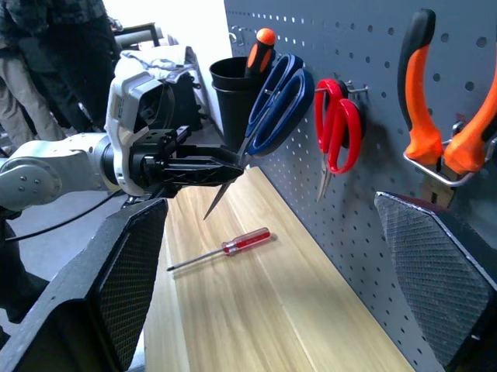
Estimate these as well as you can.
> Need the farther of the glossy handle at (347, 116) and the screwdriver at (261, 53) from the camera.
screwdriver
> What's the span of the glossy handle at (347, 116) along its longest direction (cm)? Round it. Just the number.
7
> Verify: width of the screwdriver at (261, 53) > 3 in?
No
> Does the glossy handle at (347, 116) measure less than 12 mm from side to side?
No
